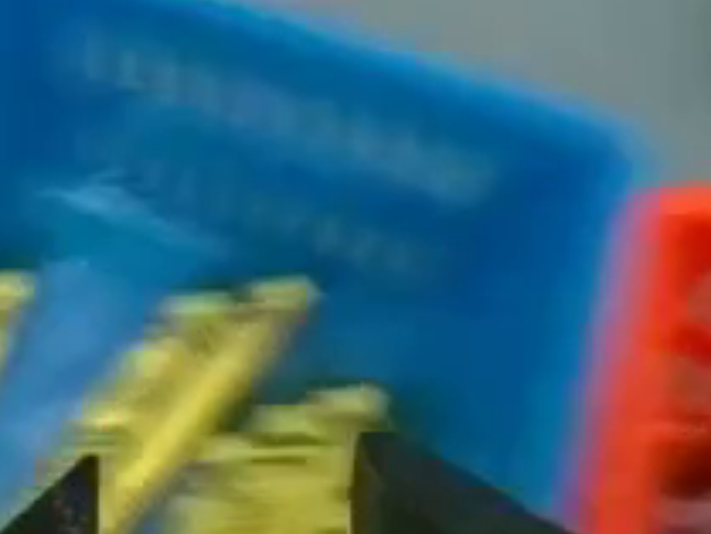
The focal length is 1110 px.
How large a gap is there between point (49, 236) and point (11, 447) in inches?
1.69

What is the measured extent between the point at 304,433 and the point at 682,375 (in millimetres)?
66

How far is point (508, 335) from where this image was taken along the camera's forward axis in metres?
0.18

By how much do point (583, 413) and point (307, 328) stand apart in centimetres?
6.6

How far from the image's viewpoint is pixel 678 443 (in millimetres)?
215

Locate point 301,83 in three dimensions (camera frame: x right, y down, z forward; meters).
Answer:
(-0.009, -0.030, 0.181)

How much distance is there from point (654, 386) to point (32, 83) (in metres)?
0.12

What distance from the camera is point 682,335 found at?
20.0 centimetres

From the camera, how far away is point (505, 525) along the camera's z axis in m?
0.09

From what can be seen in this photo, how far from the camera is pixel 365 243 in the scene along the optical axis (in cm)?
20.8

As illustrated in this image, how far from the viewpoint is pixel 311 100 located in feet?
0.60

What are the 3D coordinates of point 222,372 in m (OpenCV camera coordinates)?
(-0.024, 0.019, 0.199)

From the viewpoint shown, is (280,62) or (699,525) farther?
(699,525)

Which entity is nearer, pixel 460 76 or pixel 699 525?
pixel 460 76

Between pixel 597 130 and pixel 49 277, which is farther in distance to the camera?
pixel 49 277

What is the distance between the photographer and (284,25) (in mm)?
175

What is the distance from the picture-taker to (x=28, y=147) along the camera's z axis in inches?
8.22

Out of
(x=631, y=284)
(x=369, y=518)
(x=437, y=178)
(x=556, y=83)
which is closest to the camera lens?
(x=369, y=518)

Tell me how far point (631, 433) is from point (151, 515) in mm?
81

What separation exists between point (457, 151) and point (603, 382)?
45 mm

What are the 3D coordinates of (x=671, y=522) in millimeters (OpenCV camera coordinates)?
(53, 44, 206)

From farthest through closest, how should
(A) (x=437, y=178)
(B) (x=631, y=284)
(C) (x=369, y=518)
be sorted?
(A) (x=437, y=178), (B) (x=631, y=284), (C) (x=369, y=518)

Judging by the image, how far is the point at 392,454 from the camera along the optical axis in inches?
4.04
